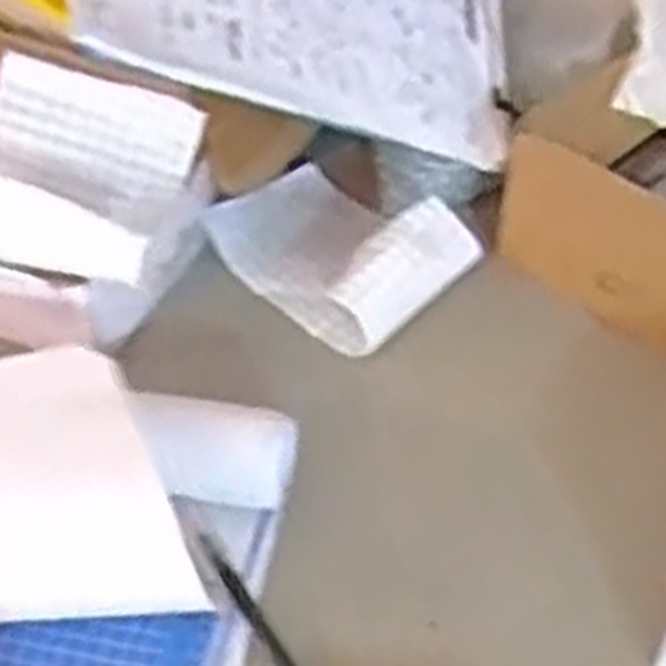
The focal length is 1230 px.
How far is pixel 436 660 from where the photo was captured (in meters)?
0.619

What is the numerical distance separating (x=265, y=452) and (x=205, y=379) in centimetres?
11.1

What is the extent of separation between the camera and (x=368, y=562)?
2.150 feet

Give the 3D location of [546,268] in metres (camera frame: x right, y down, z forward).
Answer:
(0.145, -0.043, 0.829)

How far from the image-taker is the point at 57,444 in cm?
64.3

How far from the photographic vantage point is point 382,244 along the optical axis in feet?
2.599

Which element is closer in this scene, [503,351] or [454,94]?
[503,351]

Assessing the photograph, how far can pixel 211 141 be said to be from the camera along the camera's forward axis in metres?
0.815

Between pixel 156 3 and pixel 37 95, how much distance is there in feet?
0.312

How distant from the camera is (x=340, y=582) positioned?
65.1 centimetres

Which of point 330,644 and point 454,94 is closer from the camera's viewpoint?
point 330,644

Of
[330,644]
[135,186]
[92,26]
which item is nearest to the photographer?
[330,644]

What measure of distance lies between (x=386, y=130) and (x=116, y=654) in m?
0.386

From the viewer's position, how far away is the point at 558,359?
708mm

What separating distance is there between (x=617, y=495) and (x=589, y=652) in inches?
3.60

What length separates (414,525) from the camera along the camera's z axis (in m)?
0.666

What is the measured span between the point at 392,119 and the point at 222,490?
0.932 feet

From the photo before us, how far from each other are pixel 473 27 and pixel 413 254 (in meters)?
0.191

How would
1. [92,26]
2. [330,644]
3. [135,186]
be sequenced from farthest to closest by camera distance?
[135,186] > [92,26] > [330,644]

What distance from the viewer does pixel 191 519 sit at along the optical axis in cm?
65.6

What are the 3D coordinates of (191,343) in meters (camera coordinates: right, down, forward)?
(-0.090, 0.007, 0.789)

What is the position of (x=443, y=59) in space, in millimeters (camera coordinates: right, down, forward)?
(76, -186, 849)
